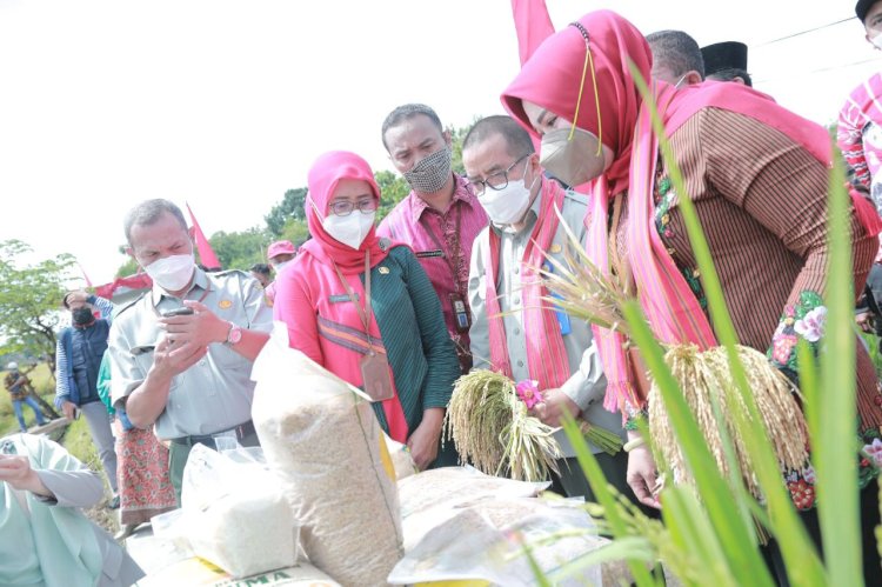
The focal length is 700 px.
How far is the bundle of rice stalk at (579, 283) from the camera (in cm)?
144.0
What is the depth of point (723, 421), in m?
1.370
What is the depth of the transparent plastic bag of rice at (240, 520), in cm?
131.7
